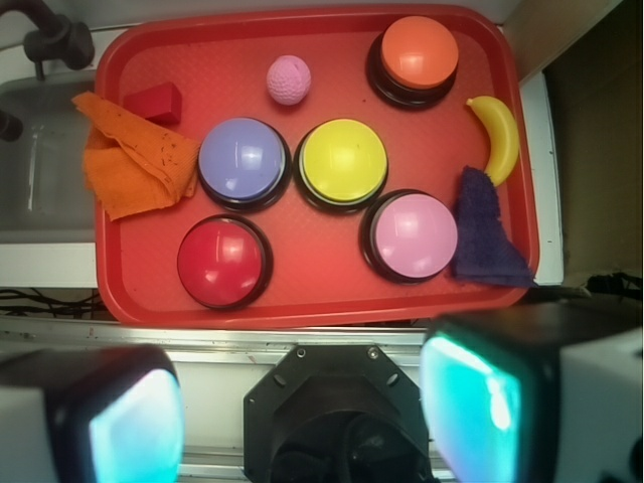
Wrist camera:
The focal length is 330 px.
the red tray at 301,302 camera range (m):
0.30
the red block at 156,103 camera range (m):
0.30
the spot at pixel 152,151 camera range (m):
0.28
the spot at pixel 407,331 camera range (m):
0.30
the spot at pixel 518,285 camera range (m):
0.29
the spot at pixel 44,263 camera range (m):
0.30
